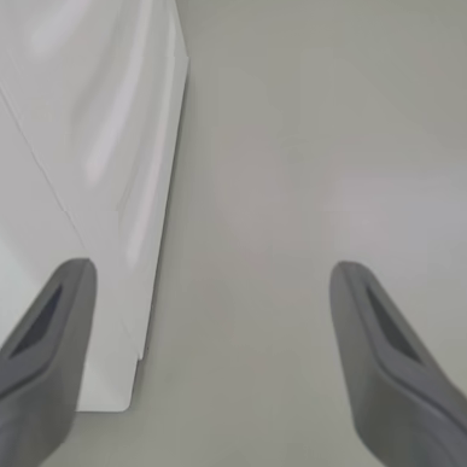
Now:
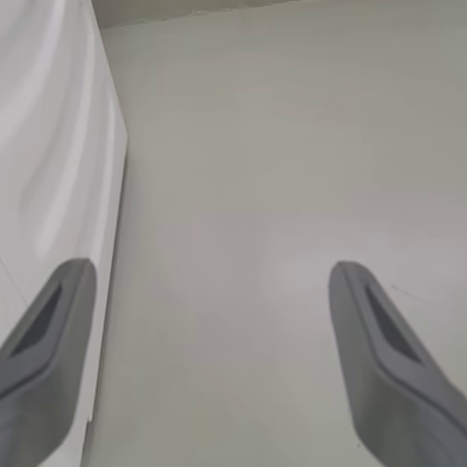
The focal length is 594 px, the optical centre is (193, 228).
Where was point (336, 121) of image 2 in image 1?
[418, 50]
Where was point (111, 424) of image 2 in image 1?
[161, 364]
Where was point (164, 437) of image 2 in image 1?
[217, 382]
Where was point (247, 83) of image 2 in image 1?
[320, 7]
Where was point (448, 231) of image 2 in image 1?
out of view
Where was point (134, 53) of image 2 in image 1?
out of view
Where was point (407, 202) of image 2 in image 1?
out of view
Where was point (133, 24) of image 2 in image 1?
out of view
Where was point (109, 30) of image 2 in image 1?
out of view
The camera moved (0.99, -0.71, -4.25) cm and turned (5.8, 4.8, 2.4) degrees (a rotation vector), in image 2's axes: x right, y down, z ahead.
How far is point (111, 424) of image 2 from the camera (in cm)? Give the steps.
Match in image 1: (161, 364)
Lens distortion: small
Corrected for the turn = (161, 364) rotated by (-5.8, -4.8, -2.4) degrees = (116, 433)
Disparity in y = 433 - 424 = 9 px, too small to triangulate
Estimated depth ≈ 50.9 cm
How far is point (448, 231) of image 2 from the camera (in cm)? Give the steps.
Match in image 1: out of view, so can't triangulate
Estimated depth ≈ 60.7 cm
